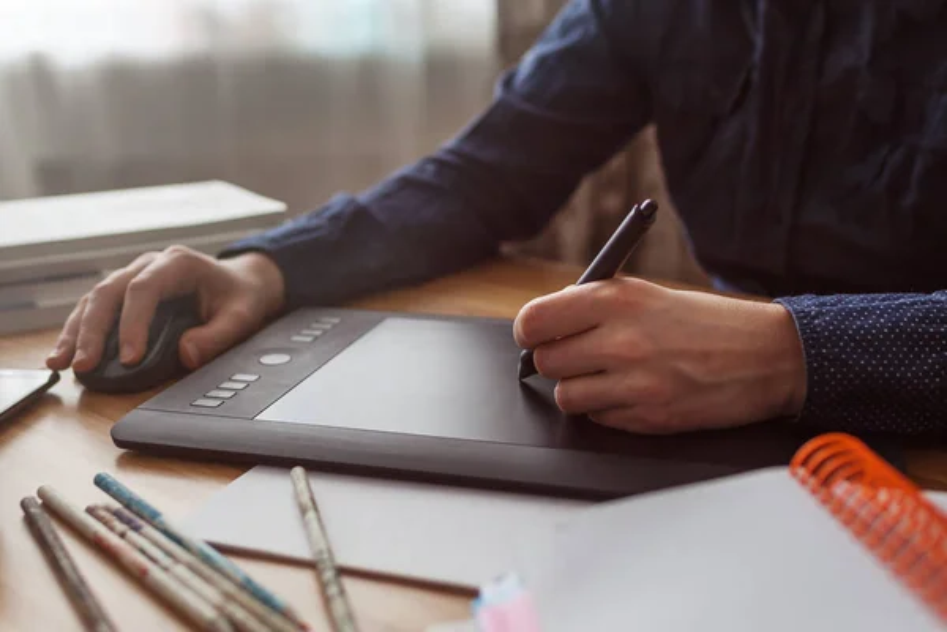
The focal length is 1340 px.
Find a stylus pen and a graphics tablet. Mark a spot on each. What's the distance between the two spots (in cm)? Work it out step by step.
Stylus pen: at (608, 259), depth ≈ 57.6 cm
Graphics tablet: at (420, 413), depth ≈ 57.0 cm
Difference across the image ≈ 10.4 cm
Depth difference = 57.6 - 57.0 = 0.6 cm
Distance = sqrt(difference across the image^2 + depth difference^2) = sqrt(10.4^2 + 0.6^2) = 10.4 cm
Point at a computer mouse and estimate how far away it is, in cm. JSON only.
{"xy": [153, 356], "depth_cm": 65.0}
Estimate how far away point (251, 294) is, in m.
0.72
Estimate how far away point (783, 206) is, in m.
0.80
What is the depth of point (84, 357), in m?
0.65
